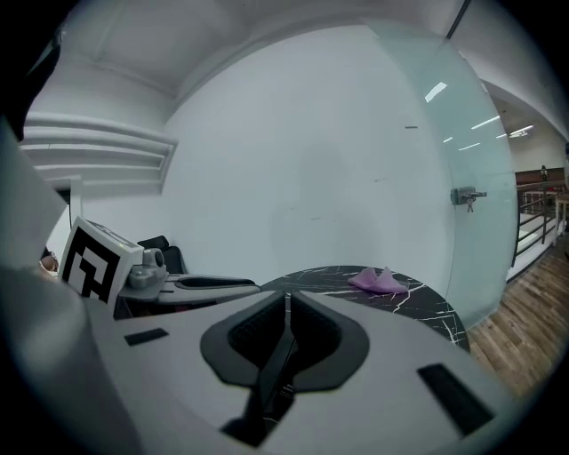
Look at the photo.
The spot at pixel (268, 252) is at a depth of 857 millimeters.
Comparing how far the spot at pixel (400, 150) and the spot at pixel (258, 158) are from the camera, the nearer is the spot at pixel (400, 150).
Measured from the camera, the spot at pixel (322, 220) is 727 millimeters away.
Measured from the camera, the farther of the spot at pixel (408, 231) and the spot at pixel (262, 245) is the spot at pixel (262, 245).
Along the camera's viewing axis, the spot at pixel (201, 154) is 917 millimeters out.
